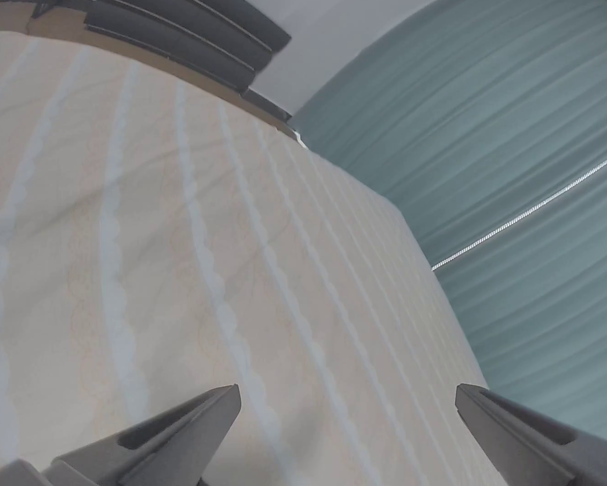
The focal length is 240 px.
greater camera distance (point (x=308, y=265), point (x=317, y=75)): point (x=317, y=75)
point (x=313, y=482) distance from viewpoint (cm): 12.7
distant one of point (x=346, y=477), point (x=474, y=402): point (x=346, y=477)
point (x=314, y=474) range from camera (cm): 13.2
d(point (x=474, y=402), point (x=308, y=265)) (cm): 24.3
